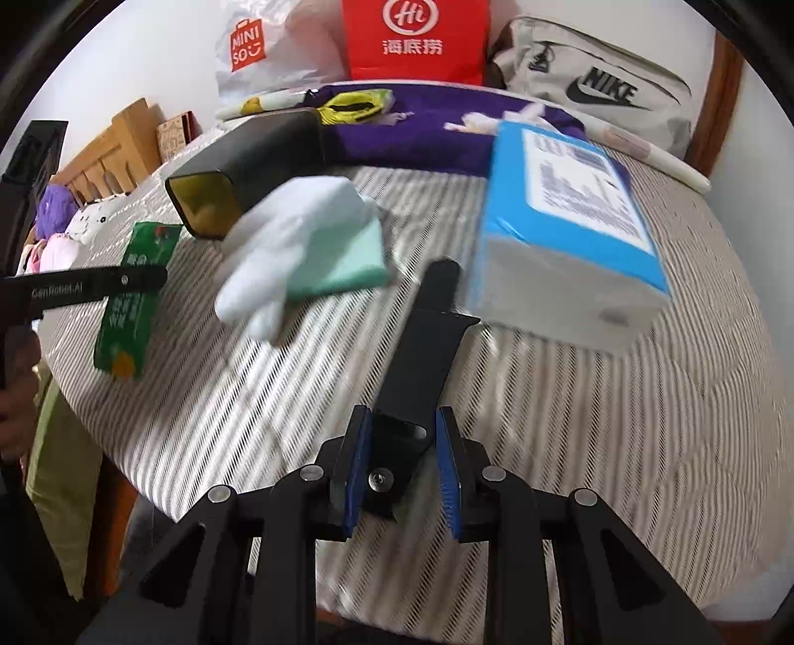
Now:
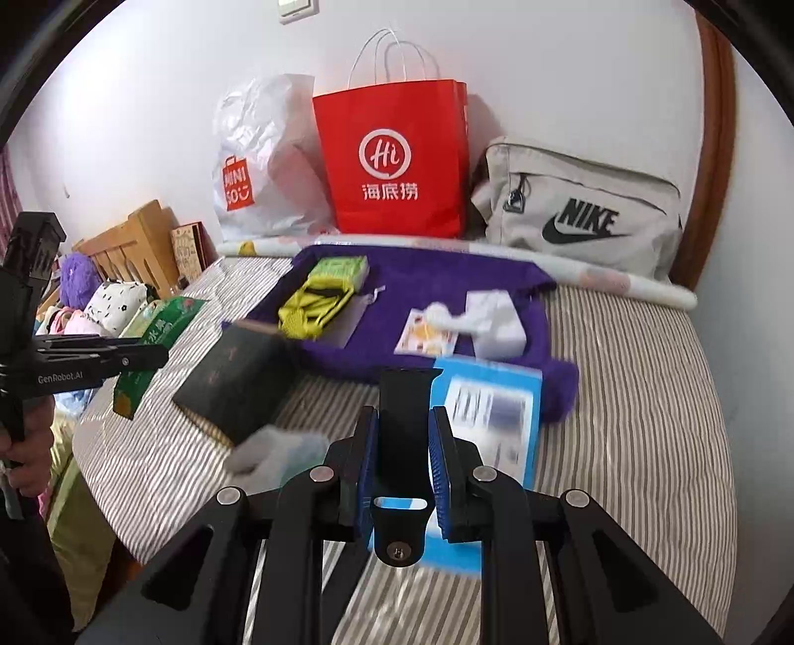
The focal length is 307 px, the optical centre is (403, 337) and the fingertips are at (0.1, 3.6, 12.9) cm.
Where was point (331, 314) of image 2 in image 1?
[364, 114]
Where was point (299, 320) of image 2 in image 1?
[331, 113]
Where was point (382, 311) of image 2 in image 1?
[415, 123]
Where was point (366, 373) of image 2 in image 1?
[408, 153]
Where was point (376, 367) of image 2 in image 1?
[421, 146]
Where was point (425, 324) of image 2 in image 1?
[467, 126]
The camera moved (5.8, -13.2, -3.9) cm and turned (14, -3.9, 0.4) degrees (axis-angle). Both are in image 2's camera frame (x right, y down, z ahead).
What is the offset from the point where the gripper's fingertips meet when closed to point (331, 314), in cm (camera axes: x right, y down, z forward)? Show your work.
In image 1: (364, 114)
Lens distortion: too large to triangulate
Estimated depth ≈ 33.4 cm
Right of the camera = (x - centre x) * depth / focal length = (331 - 403) * 33.4 / 307 = -7.8 cm
Down from the camera = (y - centre y) * depth / focal length = (314 - 337) * 33.4 / 307 = -2.5 cm
Offset = (right, down, depth) - fingertips = (-7.8, -2.5, 33.4) - (0.1, 3.6, 12.9) = (-7.9, -6.1, 20.5) cm
Between the fingers? no
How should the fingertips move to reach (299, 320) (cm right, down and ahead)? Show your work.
In image 1: (331, 113)
Lens distortion: too large to triangulate
Estimated depth ≈ 31.7 cm
Right of the camera ≈ -11.1 cm
Down from the camera ≈ -1.9 cm
Offset = (right, down, depth) - fingertips = (-11.1, -1.9, 31.7) - (0.1, 3.6, 12.9) = (-11.2, -5.5, 18.8) cm
Between the fingers? no
